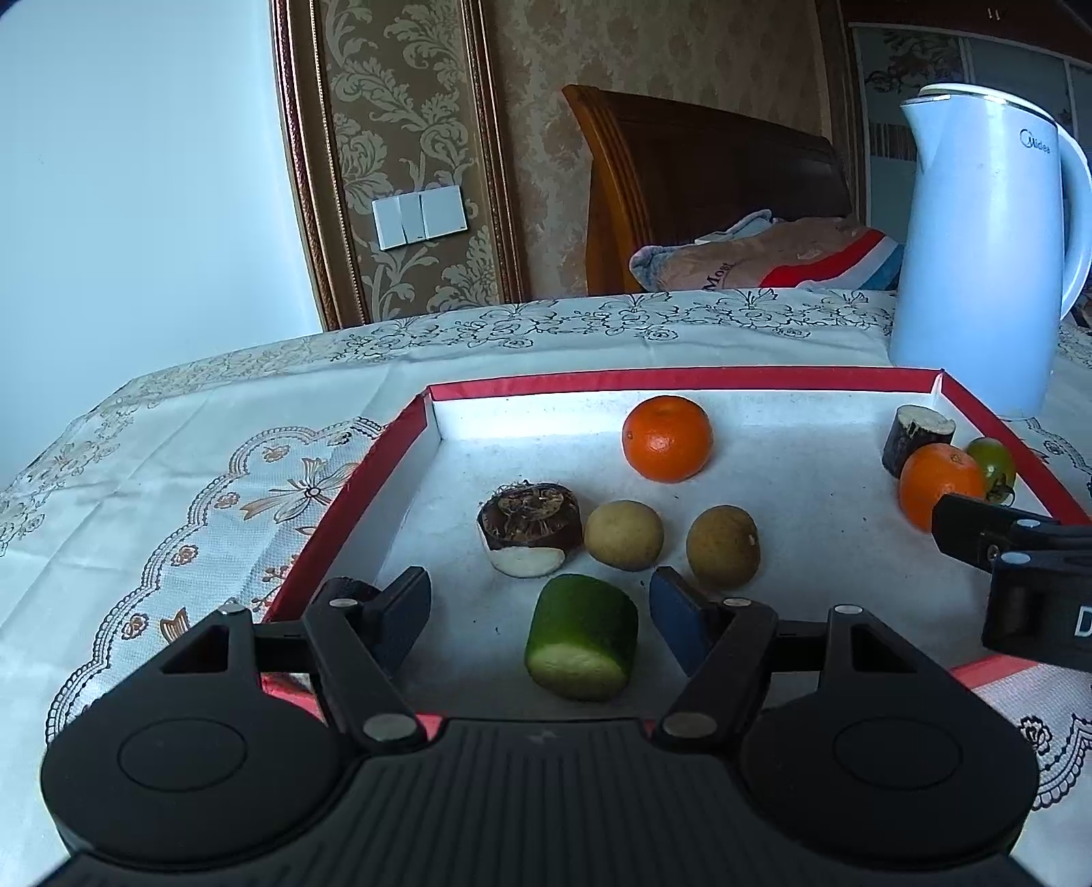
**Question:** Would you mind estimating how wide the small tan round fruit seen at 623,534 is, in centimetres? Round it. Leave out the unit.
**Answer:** 3

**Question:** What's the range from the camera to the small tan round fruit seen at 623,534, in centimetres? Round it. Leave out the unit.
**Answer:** 18

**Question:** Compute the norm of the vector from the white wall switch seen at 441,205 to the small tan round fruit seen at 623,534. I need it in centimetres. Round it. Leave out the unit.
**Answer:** 84

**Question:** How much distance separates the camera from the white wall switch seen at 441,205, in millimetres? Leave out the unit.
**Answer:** 837

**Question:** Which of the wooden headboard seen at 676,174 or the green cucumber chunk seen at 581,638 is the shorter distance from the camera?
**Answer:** green cucumber chunk

